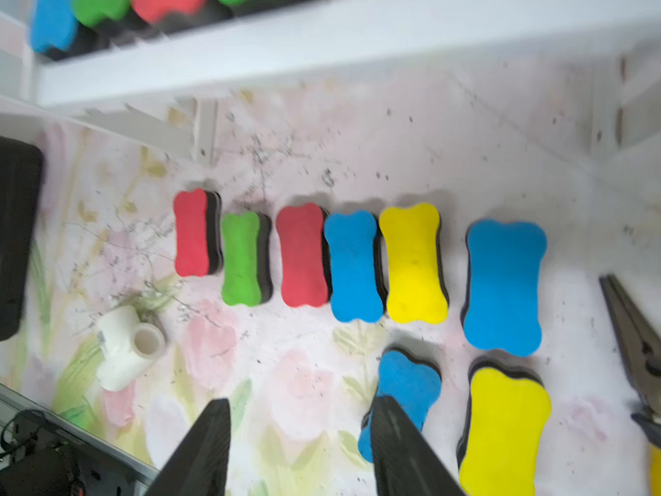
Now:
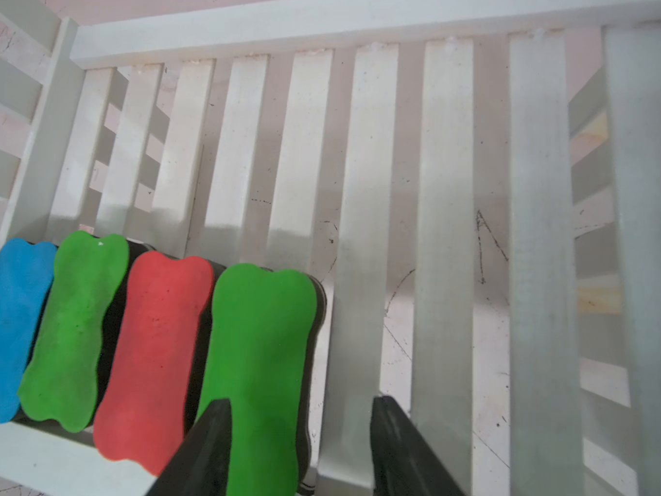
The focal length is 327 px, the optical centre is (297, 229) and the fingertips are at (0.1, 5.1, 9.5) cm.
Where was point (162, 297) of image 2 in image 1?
out of view
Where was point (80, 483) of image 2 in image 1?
[134, 74]
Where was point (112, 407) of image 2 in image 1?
out of view
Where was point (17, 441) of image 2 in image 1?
[78, 71]
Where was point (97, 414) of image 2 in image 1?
out of view
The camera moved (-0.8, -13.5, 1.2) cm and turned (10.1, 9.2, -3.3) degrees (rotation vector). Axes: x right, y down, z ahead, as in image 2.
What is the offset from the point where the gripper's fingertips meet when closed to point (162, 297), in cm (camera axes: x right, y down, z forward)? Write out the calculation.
Same point in image 1: out of view, so can't triangulate
Estimated depth: about 12.4 cm
Right of the camera: about -5.2 cm
Down from the camera: about 2.4 cm
From the fingertips = (right, down, depth) - fingertips = (-5.2, 2.4, 12.4) - (0.1, 5.1, 9.5) = (-5.3, -2.7, 2.9) cm
Would closing now pinch that exact spot? no
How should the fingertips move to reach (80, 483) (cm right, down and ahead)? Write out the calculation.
Same point in image 1: (134, 74)
Lens distortion: small
With the camera's turn undone = (134, 74) rotated by (-10.1, -9.2, 3.3) degrees = (85, 118)
Parallax in y = 118 - 483 = -365 px
Pixels from centre = 118 - 229 = -111 px
Depth = (focal length * move down - pixels from centre * move ahead) / parallax = (327 * (-13.5) - (-111) * 1.2) / (-365) = (-4414.5 - (-133.2)) / (-365) = -4281.3 / (-365) = 11.7 cm
Right of the camera: about -7.8 cm
Down from the camera: about 8.5 cm
From the fingertips = (right, down, depth) - fingertips = (-7.8, 8.5, 11.7) - (0.1, 5.1, 9.5) = (-7.9, 3.4, 2.2) cm
Would closing now pinch that exact spot? no
